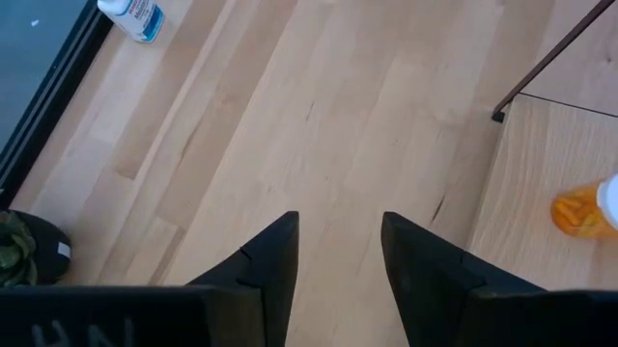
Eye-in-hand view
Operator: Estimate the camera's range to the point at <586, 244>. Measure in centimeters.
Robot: 24.6
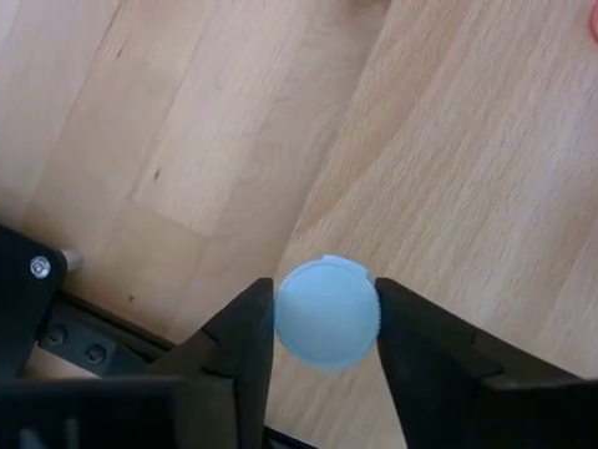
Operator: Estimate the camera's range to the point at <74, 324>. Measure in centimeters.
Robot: 18.1
